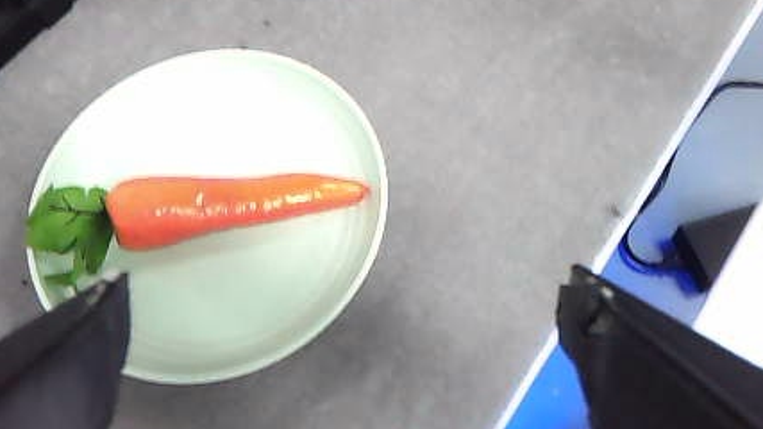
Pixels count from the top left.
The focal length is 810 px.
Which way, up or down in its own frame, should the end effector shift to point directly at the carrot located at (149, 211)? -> down
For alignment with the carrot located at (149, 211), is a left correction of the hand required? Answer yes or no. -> Yes
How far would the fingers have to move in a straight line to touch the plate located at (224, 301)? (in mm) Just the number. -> 321
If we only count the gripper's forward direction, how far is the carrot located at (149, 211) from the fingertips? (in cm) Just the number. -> 27.4
